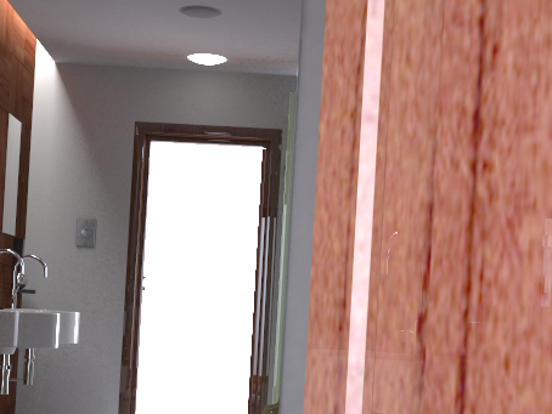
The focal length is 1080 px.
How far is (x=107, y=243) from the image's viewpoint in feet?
12.4

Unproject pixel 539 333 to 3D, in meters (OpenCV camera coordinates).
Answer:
(0.20, 0.09, 0.81)

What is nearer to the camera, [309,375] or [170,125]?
[309,375]

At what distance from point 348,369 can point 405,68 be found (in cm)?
29

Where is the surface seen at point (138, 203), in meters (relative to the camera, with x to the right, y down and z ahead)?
(-0.49, -0.01, 3.81)

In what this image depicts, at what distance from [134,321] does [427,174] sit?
9.56ft

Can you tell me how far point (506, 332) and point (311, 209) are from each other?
118 inches

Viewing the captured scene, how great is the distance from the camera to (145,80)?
12.6 ft

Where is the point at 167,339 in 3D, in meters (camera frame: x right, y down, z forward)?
(-0.38, 0.47, 3.77)

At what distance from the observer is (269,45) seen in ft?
12.7

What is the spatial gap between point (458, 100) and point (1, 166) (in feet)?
10.1

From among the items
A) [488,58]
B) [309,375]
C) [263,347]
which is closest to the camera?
[488,58]

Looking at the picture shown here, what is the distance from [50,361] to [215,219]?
771mm

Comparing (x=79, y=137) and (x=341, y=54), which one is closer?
(x=341, y=54)

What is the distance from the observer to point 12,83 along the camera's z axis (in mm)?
3834

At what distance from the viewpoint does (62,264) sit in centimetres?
378

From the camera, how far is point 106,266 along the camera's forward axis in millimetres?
3787

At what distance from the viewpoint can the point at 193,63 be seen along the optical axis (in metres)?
3.86

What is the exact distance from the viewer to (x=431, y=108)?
97cm

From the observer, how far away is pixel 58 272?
12.4 feet

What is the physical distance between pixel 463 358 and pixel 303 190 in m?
2.97

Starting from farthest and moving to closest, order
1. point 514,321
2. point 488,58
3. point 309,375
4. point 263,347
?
1. point 263,347
2. point 309,375
3. point 488,58
4. point 514,321

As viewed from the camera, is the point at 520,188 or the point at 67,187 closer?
the point at 520,188
